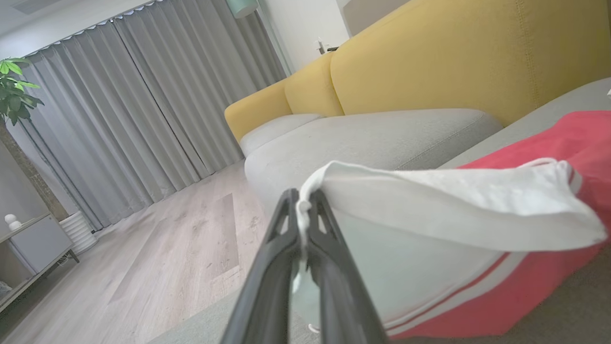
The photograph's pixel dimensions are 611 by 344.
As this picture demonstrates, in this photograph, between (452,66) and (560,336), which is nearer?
(560,336)

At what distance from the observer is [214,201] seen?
89.60 inches

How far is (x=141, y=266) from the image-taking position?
1.65m

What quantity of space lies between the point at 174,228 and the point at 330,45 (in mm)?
1811

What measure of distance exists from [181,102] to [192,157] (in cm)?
68.0

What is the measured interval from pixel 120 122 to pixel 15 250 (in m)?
1.80

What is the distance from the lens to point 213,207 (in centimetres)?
216.4

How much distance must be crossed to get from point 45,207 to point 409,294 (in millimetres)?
3603

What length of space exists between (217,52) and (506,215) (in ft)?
12.32

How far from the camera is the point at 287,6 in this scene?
2.52 m

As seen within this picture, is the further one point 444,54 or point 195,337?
point 444,54

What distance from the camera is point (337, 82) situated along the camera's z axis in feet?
5.19

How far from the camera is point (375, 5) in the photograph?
4.812 feet

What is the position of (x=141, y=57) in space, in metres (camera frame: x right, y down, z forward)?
(-1.879, -1.309, 3.155)

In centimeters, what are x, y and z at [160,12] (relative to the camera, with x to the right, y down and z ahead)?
(-164.5, -181.4, 313.1)

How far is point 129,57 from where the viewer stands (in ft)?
10.25

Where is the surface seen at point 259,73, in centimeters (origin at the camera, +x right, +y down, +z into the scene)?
(-58.0, -124.3, 353.5)

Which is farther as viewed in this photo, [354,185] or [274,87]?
[274,87]

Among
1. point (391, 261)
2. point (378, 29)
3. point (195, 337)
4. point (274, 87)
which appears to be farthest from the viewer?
point (274, 87)

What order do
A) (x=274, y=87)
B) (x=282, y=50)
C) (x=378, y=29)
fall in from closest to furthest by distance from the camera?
(x=378, y=29), (x=274, y=87), (x=282, y=50)

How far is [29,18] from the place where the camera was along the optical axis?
106.38 inches

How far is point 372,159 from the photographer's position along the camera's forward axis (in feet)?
2.13

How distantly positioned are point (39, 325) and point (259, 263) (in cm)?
219.1
